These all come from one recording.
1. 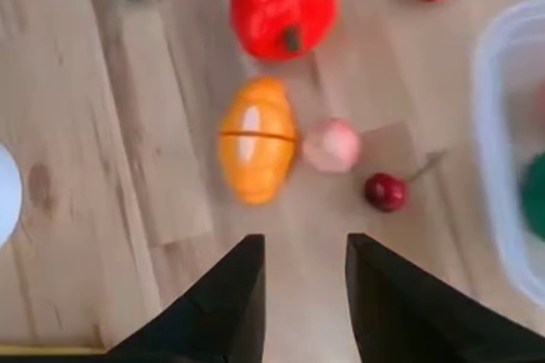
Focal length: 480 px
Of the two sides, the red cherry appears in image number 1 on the right.
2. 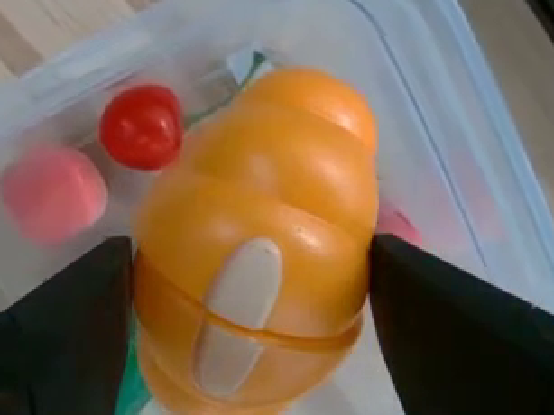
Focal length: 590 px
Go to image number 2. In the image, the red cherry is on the left.
